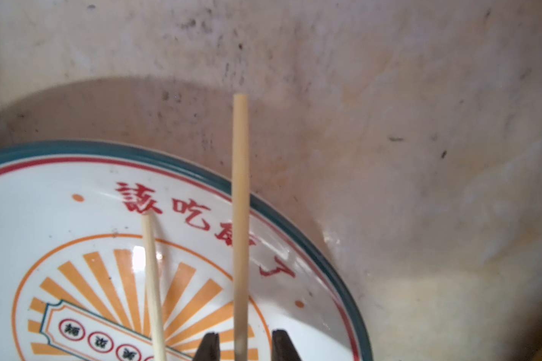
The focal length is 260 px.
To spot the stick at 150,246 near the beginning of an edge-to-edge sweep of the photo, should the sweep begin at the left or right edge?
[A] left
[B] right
[A] left
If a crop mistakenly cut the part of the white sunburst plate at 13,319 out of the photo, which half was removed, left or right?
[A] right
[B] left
[B] left
